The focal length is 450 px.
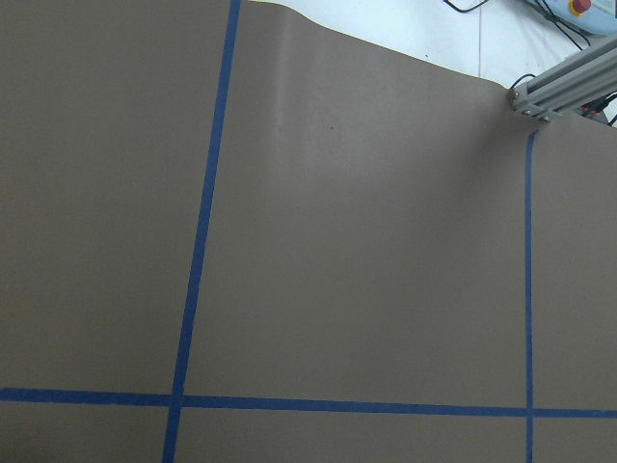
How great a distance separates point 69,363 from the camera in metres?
0.362

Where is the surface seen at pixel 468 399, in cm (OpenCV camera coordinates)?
(17.5, 18.2, 49.2)

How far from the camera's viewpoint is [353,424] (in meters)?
0.440

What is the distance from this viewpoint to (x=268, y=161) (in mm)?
451

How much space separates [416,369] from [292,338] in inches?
5.67

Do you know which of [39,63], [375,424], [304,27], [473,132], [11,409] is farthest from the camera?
[473,132]

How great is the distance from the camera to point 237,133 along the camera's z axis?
0.443 meters

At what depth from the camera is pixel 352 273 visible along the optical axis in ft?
1.527

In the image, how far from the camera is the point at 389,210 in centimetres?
49.4

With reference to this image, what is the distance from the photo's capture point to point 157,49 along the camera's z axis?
1.400 ft

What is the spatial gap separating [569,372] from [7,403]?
59.3 cm

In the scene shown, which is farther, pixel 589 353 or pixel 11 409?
pixel 589 353

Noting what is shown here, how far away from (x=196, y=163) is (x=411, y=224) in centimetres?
24.0

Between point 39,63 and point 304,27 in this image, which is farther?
point 304,27

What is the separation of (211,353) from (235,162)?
7.14 inches

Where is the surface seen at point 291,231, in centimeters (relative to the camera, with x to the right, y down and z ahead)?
(-1.7, -0.3, 44.8)

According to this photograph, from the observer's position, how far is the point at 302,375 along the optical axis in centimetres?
43.0

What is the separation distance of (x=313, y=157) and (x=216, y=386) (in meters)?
0.243

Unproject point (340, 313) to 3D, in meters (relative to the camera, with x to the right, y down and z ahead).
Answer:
(0.032, 0.080, 0.454)

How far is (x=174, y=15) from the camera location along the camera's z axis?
1.436 ft

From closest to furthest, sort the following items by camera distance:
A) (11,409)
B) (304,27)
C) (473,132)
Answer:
1. (11,409)
2. (304,27)
3. (473,132)

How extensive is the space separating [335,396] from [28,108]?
379mm
